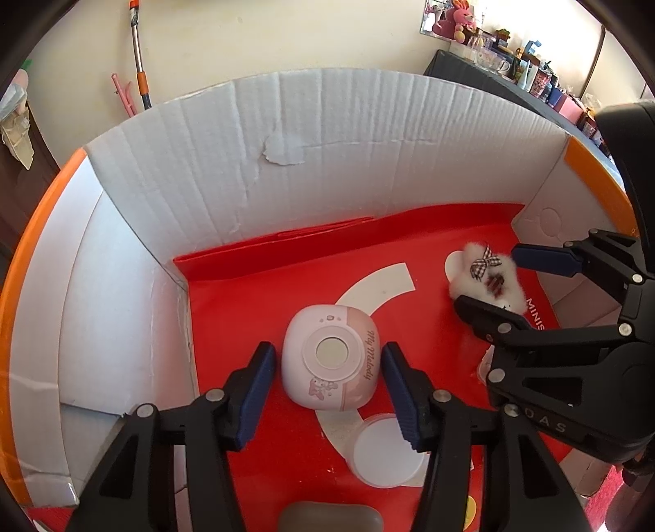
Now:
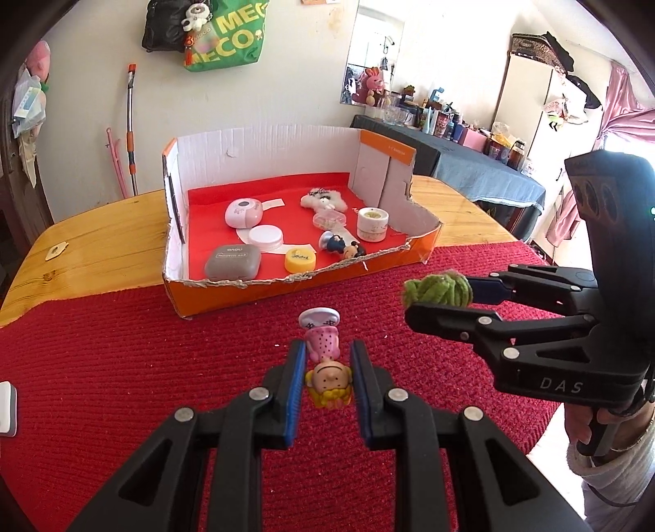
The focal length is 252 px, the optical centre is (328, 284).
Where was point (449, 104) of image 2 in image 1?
[547, 63]
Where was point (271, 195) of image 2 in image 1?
[383, 252]
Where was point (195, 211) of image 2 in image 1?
[205, 301]
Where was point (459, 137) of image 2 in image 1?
[555, 102]
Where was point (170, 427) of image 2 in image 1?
on the gripper
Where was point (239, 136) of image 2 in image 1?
[305, 101]
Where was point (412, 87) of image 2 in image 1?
[506, 31]
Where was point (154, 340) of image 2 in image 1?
out of view
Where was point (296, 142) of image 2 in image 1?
[463, 133]
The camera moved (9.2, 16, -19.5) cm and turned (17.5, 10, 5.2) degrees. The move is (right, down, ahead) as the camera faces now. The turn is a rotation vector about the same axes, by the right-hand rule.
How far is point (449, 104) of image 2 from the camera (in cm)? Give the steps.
Same point in image 1: (547, 63)
Lens distortion: too large to triangulate
Depth ~ 111.1 cm
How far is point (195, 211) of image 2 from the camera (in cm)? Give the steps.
Same point in image 1: (205, 301)
Lens distortion: too large to triangulate
Depth ~ 30.9 cm
